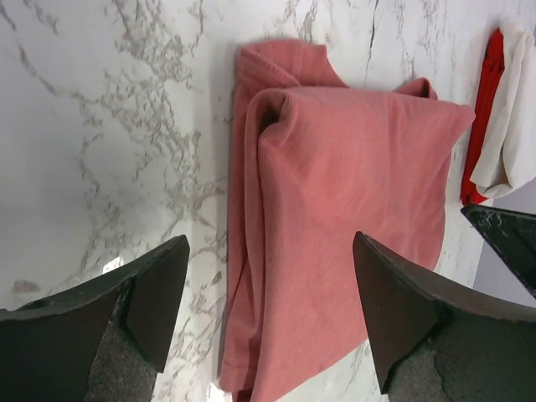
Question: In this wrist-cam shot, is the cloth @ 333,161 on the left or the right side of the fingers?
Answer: That's right.

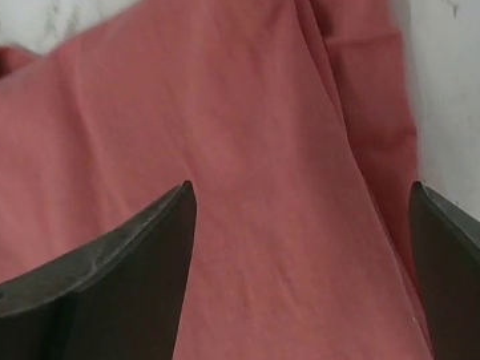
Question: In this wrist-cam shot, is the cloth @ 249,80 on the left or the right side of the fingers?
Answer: That's left.

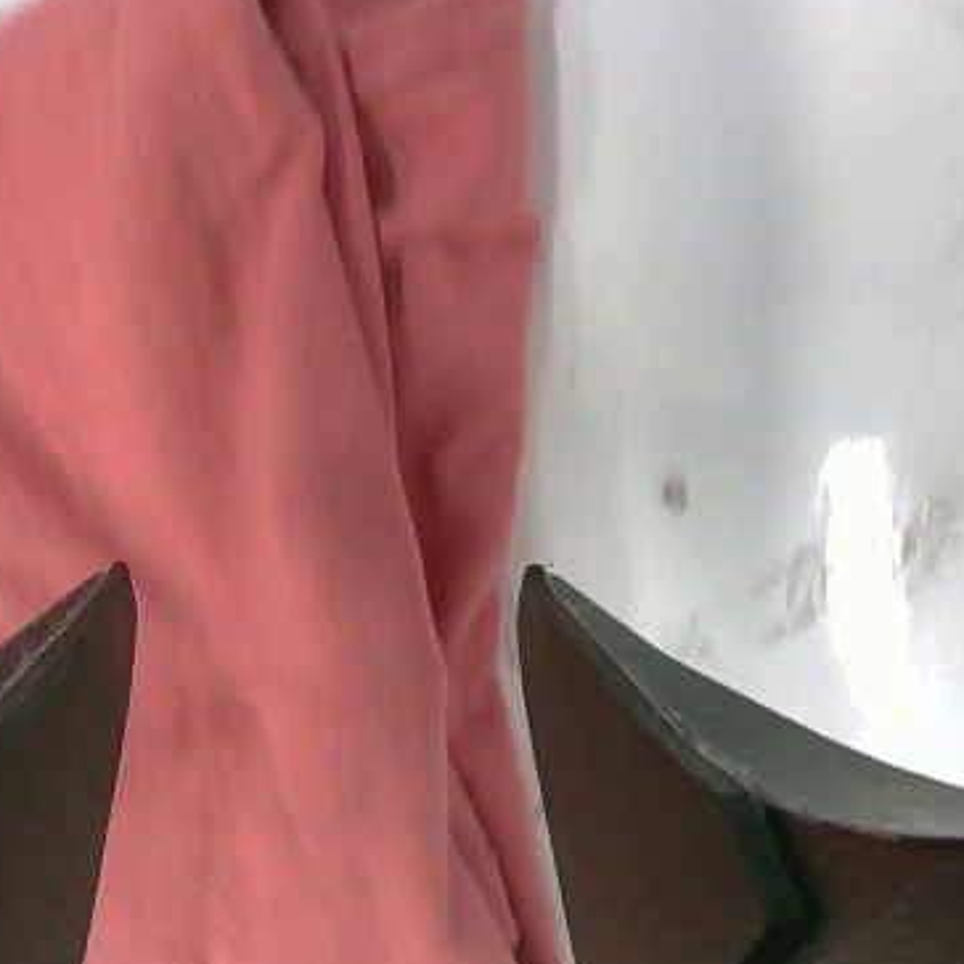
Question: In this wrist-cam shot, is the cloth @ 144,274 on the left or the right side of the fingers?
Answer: That's left.

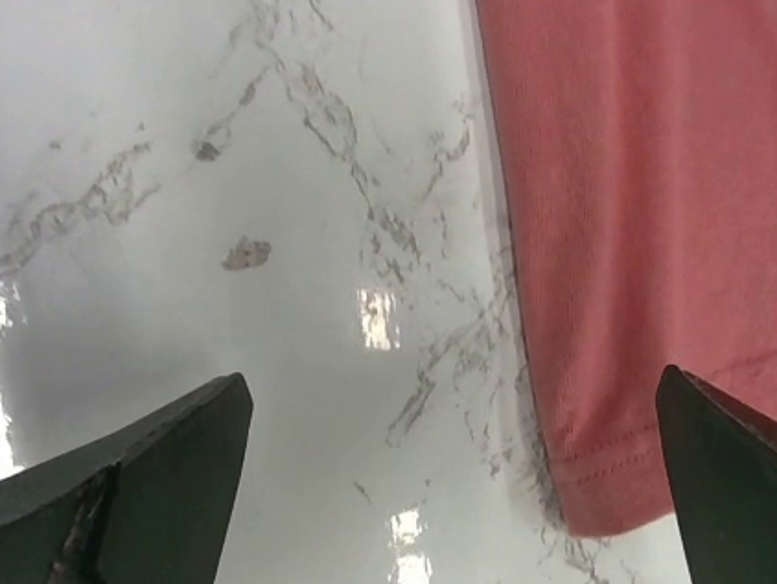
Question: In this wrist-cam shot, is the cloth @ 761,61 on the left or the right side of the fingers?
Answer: That's right.

